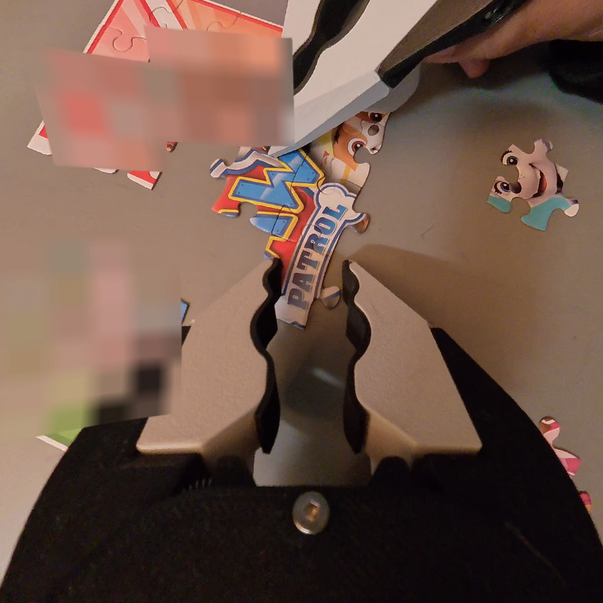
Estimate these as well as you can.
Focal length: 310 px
How far from the camera would you say the spot at pixel [240, 173] is?
~0.162 meters.
Camera distance of the spot at pixel [522, 213]?
~0.157 meters.
Which of the spot at pixel [486, 476] and the spot at pixel [244, 294] is at the front, depth-wise?
The spot at pixel [486, 476].
Give the depth of the spot at pixel [483, 69] relative to the camera.
~0.150 meters.
From the camera's viewpoint, is the spot at pixel [40, 12] closer in than the spot at pixel [267, 364]?
Nope.
distance from the spot at pixel [244, 294] to the spot at pixel [483, 69]?
~0.163 meters.
If you stretched a string from the spot at pixel [267, 364] straight to the spot at pixel [40, 12], how long would it be?
~0.241 meters.
